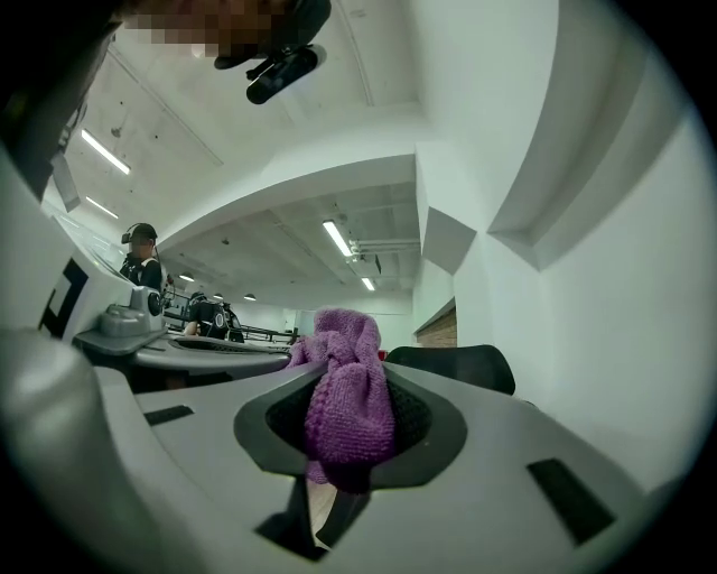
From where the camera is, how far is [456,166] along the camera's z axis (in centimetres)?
62.8

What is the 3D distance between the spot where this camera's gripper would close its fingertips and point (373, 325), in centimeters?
3.1

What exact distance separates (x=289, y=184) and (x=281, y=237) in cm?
285.2

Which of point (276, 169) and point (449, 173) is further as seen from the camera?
point (276, 169)

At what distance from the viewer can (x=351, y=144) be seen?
3.470 ft

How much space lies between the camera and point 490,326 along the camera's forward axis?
434mm

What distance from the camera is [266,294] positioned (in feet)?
19.129

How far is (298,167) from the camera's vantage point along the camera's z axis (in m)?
1.137

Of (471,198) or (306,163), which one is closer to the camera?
(471,198)

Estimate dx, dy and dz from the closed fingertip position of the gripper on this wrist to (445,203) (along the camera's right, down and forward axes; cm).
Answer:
(35.7, -36.4, 47.5)

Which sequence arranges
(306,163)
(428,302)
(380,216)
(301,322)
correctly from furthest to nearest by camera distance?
(301,322) → (380,216) → (428,302) → (306,163)

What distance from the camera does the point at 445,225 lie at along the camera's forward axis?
61.9 centimetres

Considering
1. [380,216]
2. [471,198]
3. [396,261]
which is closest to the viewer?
[471,198]

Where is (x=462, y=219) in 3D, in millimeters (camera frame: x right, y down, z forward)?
(389, -233, 540)

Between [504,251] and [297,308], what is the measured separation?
5697 millimetres

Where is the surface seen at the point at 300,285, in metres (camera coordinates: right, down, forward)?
(-1.943, 0.093, 5.773)

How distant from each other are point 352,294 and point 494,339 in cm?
519.9

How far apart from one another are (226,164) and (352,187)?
7.713ft

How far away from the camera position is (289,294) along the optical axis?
5.704 m

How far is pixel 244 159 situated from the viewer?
1652 mm

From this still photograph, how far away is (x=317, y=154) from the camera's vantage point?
1.134 metres

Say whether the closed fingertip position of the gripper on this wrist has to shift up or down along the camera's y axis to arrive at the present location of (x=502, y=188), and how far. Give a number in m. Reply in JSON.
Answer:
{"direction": "up", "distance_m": 0.319}

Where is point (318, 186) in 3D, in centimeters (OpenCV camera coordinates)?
(-28.2, -72.6, 116.2)

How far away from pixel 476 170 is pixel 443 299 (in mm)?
1096

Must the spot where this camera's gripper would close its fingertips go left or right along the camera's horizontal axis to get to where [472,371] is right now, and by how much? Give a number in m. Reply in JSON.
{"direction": "right", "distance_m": 0.315}

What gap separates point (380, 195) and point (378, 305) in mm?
3651

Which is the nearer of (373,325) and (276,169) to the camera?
(373,325)
